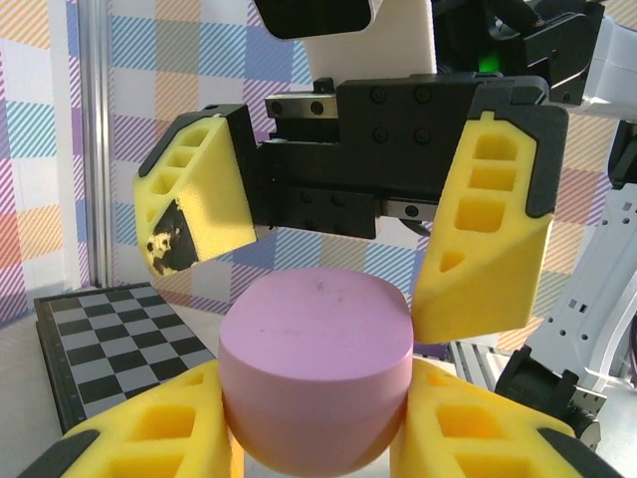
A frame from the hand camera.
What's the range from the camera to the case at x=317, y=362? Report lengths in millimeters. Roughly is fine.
64 mm

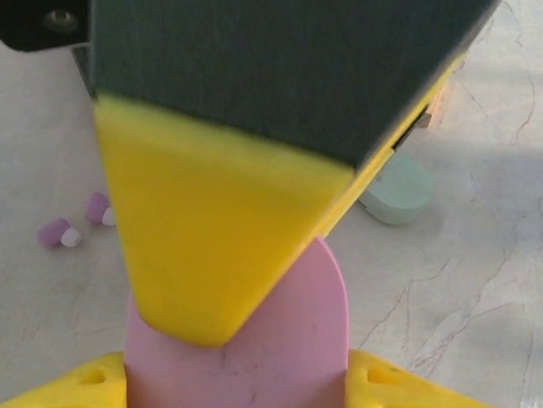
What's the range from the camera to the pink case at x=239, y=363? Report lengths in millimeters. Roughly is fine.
76 mm

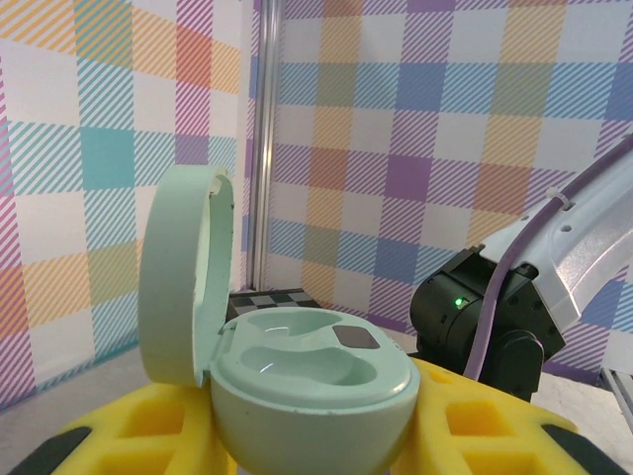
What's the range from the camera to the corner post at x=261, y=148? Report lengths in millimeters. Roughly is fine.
896 mm

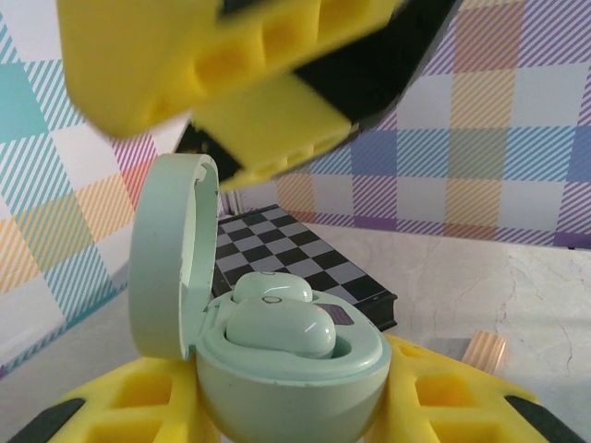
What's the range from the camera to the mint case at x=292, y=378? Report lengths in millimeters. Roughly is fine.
56 mm

